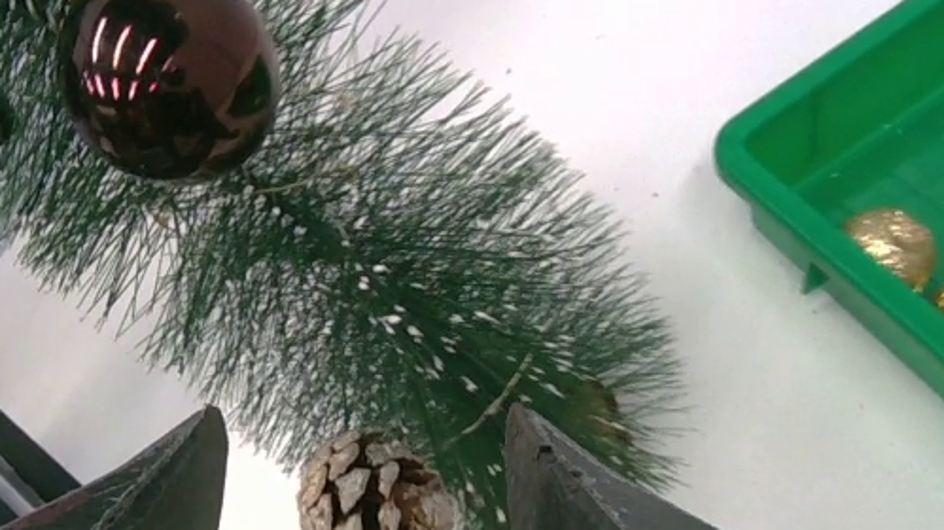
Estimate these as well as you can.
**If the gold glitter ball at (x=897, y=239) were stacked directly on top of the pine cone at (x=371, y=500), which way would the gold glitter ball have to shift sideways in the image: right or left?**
Left

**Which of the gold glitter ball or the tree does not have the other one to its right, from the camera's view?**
The gold glitter ball

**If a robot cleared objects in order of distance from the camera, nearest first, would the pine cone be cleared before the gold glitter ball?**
Yes

